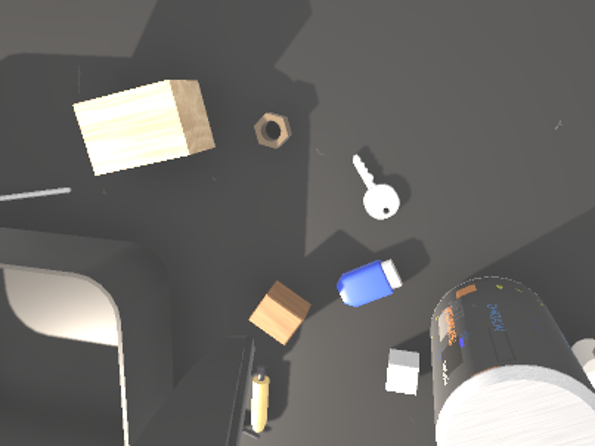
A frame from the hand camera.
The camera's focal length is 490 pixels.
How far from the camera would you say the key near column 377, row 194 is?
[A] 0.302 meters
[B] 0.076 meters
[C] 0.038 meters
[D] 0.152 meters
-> A
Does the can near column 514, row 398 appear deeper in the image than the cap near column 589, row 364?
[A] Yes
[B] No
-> B
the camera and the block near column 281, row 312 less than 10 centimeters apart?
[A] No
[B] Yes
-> A
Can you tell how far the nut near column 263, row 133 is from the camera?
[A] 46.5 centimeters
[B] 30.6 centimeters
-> B
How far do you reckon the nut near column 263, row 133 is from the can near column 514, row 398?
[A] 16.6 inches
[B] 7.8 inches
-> B
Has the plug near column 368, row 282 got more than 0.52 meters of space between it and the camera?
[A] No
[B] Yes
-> A
